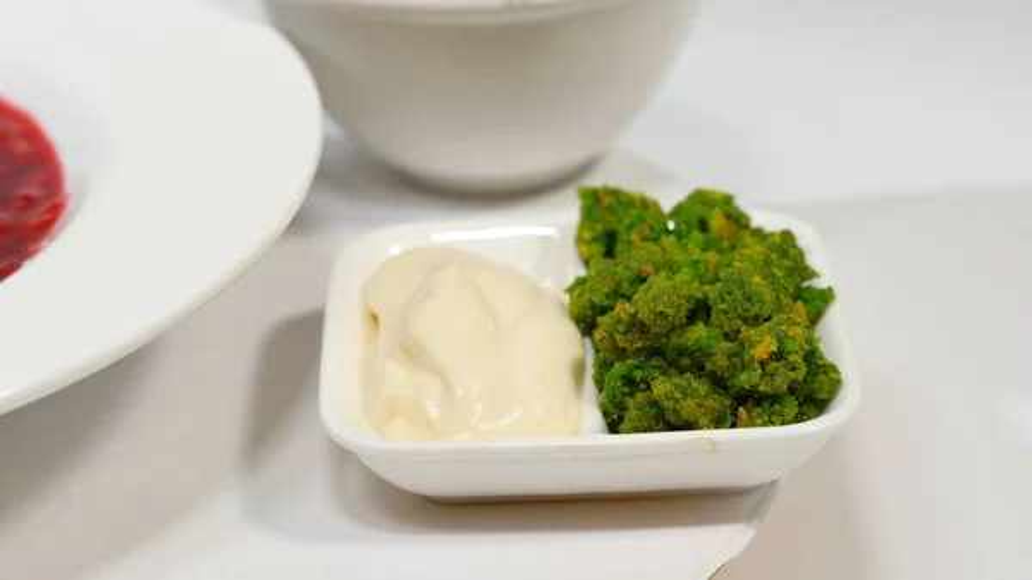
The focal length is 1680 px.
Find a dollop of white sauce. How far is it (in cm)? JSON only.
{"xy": [468, 351], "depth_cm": 43.8}
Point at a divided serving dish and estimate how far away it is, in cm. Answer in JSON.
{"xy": [552, 453], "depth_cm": 40.9}
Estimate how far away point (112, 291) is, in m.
0.405
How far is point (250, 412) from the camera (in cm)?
47.3
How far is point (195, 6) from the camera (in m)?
0.510
